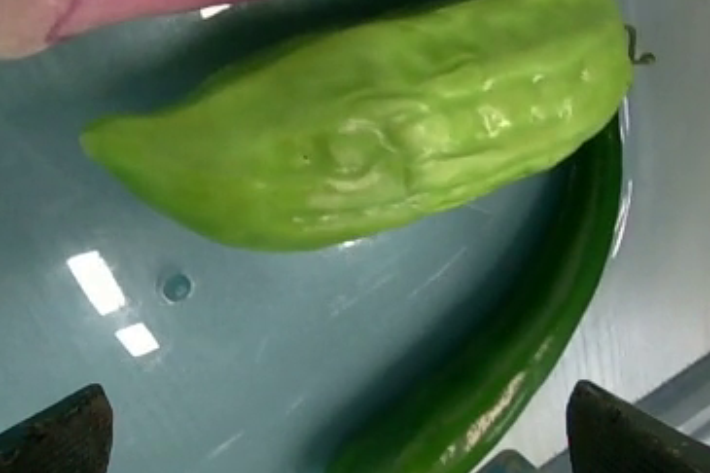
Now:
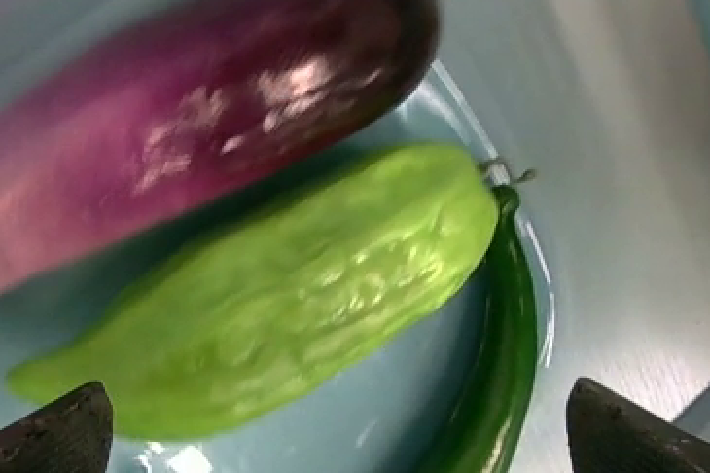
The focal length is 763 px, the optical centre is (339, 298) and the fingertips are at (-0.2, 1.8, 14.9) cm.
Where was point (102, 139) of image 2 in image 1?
out of view
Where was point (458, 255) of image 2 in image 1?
[589, 109]
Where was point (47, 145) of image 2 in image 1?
out of view
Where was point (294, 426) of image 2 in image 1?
[356, 262]
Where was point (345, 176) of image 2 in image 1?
out of view
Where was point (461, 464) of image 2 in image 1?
[514, 348]
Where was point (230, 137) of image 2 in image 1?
out of view
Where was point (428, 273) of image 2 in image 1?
[560, 119]
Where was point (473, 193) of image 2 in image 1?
[619, 46]
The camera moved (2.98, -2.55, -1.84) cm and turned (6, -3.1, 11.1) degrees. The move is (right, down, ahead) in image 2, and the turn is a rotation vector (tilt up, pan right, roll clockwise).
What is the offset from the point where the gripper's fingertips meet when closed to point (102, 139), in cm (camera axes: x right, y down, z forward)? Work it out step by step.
Same point in image 1: out of view, so can't triangulate
Depth by eye ≈ 15.8 cm
Right of the camera = (x − centre x) × depth ÷ focal length = (102 − 339) × 15.8 ÷ 763 = -4.9 cm
Down from the camera = (y − centre y) × depth ÷ focal length = (139 − 298) × 15.8 ÷ 763 = -3.3 cm
From the fingertips = (right, down, depth) − fingertips = (-4.9, -3.3, 15.8) − (-0.2, 1.8, 14.9) = (-4.7, -5.1, 0.9) cm
Would the fingertips close on that exact spot? no
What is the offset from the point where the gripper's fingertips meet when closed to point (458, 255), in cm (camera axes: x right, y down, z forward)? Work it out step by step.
Same point in image 1: (589, 109)
Lens distortion: small
Without the rotation = (589, 109) rotated by (-6, 3.1, -11.1) degrees = (595, 141)
Parallax in x = 595 − 458 = 137 px
Pixels from centre = 595 − 339 = 256 px
Depth = (focal length × move right − pixels from centre × move ahead) ÷ parallax = (763 × 2.98 − 256 × (-1.84)) ÷ 137 = (2273.74 − (-471.04)) ÷ 137 = 2744.78 ÷ 137 = 20.0 cm
Right of the camera = (x − centre x) × depth ÷ focal length = (458 − 339) × 20.0 ÷ 763 = 3.1 cm
Down from the camera = (y − centre y) × depth ÷ focal length = (255 − 298) × 20.0 ÷ 763 = -1.1 cm
From the fingertips = (right, down, depth) − fingertips = (3.1, -1.1, 20.0) − (-0.2, 1.8, 14.9) = (3.3, -2.9, 5.1) cm
Would the fingertips close on that exact spot? no
